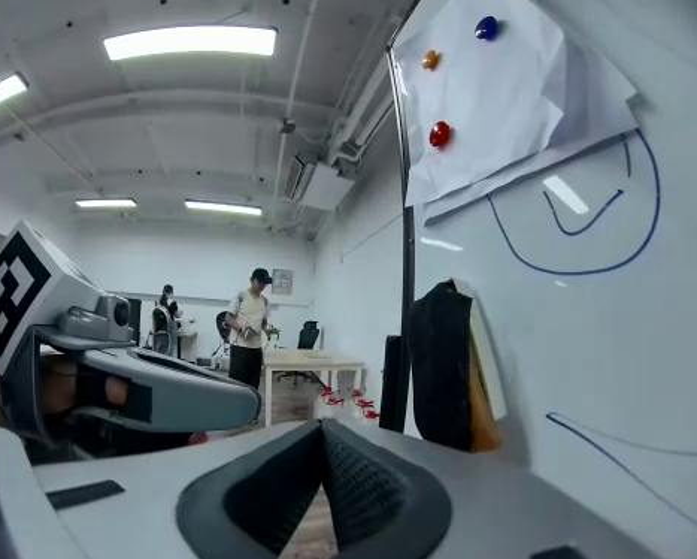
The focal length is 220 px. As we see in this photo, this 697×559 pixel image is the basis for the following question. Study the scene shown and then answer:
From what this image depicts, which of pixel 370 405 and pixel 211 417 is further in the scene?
pixel 370 405

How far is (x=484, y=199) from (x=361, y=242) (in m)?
2.663

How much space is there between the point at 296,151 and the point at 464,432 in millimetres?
3313

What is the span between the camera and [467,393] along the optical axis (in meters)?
0.117

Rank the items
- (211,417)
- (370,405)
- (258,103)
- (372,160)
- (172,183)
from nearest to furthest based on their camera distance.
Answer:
(211,417)
(370,405)
(258,103)
(372,160)
(172,183)

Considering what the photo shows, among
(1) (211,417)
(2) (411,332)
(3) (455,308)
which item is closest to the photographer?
(1) (211,417)

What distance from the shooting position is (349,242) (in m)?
3.180

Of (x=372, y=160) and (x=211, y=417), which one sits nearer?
(x=211, y=417)

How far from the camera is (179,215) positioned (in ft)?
12.296

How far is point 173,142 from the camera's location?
96.14 inches

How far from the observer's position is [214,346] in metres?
3.735

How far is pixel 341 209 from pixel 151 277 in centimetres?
384.2

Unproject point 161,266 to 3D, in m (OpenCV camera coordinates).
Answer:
(-3.619, -0.349, 3.569)

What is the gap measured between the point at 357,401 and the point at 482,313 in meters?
1.930

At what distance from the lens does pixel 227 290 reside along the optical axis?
398.7 cm

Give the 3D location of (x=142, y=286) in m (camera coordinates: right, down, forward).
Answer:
(-3.989, 0.016, 3.363)

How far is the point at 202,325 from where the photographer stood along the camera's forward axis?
3683 millimetres

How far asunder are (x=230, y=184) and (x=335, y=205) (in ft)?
6.128

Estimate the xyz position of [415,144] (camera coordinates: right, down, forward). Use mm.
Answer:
(88, -174, 271)

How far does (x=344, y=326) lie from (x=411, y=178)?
285.1 centimetres

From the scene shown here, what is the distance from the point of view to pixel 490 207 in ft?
0.558

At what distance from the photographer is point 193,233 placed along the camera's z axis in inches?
153.25

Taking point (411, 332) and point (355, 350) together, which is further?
point (355, 350)
